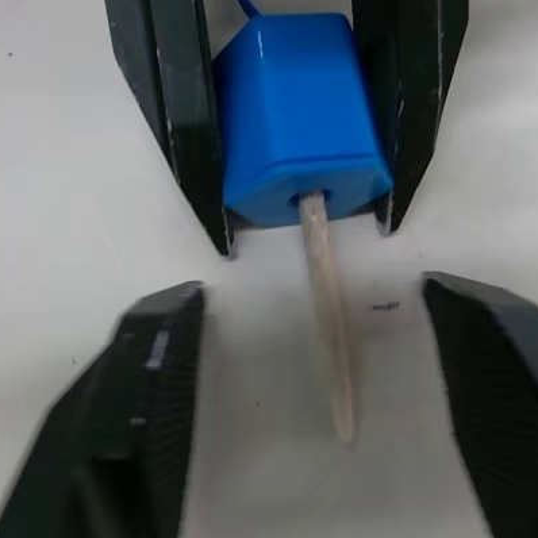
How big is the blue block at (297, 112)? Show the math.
Physical size ~ 3.2 cm
Edge pixels: (285, 16), (308, 193)
Size in pixels = sqrt((308 - 285)**2 + (193 - 16)**2) = 178 px
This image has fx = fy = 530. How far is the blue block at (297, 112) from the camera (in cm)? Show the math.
Distance = focal length * physical size / size in pixels = 530 * 3.2 / 178 = 9.5 cm
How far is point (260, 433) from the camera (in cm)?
9.7
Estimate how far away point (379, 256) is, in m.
0.106
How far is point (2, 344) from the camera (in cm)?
10.3
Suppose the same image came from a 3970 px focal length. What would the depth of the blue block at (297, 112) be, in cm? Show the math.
Distance = focal length * physical size / size in pixels = 3970 * 3.2 / 178 = 71.4 cm
